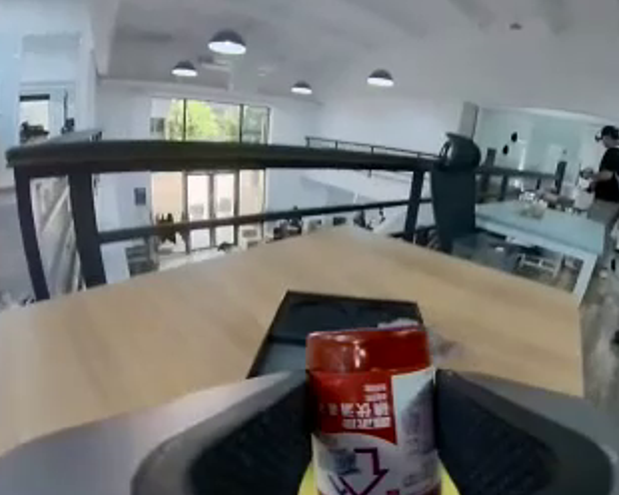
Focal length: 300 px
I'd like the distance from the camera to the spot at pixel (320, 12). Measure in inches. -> It's about 204.1 in away.
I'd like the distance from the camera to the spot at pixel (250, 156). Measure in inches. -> It's about 36.8 in away.
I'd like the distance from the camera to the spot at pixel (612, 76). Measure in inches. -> It's about 118.8 in away.
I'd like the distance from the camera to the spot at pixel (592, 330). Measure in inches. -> It's about 70.1 in away.
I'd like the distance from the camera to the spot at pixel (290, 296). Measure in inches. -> It's about 18.0 in away.
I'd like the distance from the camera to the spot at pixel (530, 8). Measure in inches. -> It's about 127.1 in away.
